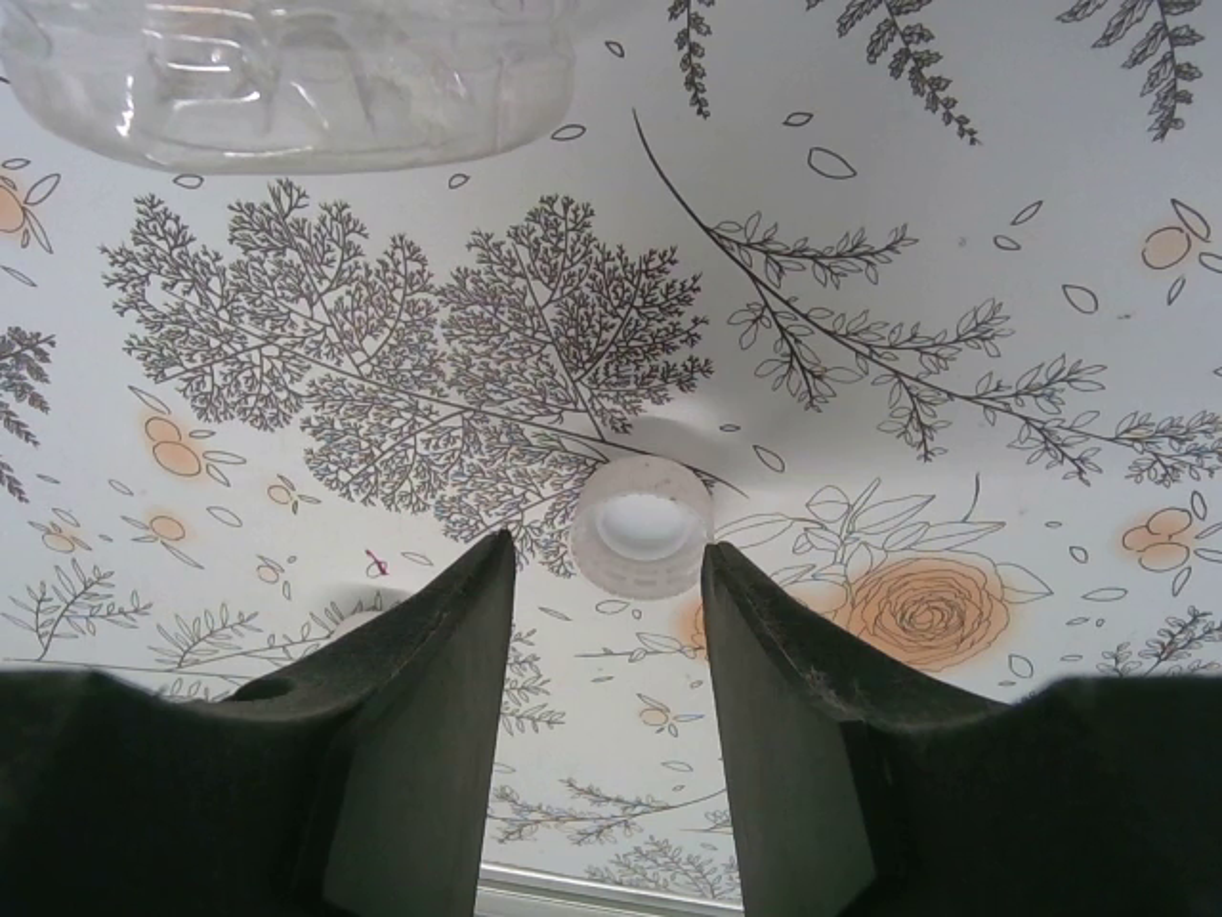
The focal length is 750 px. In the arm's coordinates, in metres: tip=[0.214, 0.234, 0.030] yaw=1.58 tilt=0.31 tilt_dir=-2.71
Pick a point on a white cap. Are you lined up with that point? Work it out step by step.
White cap: at (642, 532)
Spot straight below the gripper: (615, 510)
Offset right in the image: about 0.006 m
Offset up in the image: about -0.005 m
Image right, in the arm's axes = (cos(yaw), sin(yaw)) = (cos(1.58), sin(1.58)) = (-0.009, 1.000)
Image up, in the arm's axes = (-sin(yaw), cos(yaw)) = (-1.000, -0.009)
Move = offset right * image right + offset up * image up = 0.006 * (-0.009, 1.000) + (-0.005) * (-1.000, -0.009) = (0.005, 0.006) m
Goal = tip + move = (0.214, 0.234) + (0.005, 0.006) = (0.219, 0.240) m
Distance to move = sqrt(0.005^2 + 0.006^2) = 0.008 m
Lined up (within 0.02 m)? 0.008 < 0.02, so yes
